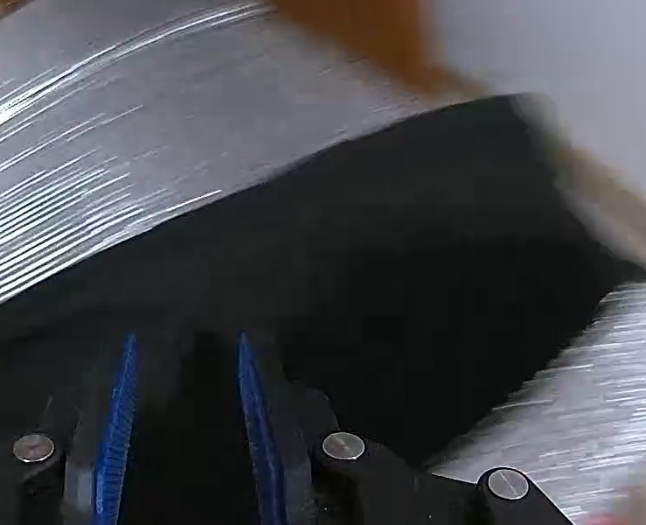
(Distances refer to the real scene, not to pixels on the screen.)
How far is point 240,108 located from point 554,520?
0.24 meters

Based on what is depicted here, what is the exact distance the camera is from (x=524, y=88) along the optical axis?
106.3cm

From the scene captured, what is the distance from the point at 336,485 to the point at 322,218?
5.19 inches

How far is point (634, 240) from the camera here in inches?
38.56

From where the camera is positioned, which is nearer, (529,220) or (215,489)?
(215,489)

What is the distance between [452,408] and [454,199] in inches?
3.18

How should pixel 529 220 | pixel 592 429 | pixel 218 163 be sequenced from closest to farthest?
pixel 592 429 < pixel 529 220 < pixel 218 163

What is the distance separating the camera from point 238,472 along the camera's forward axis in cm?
14.4

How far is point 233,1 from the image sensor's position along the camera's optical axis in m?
0.36

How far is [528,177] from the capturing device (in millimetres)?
198

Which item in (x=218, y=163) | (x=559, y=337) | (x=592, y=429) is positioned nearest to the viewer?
(x=592, y=429)

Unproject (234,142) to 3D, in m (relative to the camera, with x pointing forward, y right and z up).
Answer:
(0.242, -0.040, 0.055)

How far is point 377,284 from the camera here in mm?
180

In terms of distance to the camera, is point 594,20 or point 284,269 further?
point 594,20

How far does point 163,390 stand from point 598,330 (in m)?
0.14

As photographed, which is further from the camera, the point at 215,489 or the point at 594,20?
the point at 594,20

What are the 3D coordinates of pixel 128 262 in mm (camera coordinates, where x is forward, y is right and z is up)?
(200, -75, -1)

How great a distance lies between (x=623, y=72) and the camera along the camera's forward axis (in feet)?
2.60

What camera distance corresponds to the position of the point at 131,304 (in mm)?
186

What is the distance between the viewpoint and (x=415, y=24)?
3.026 feet

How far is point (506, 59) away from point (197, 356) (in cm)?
108.7

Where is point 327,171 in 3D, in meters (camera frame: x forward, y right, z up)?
(0.217, 0.002, 0.037)

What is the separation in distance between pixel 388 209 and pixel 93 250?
12.1 cm
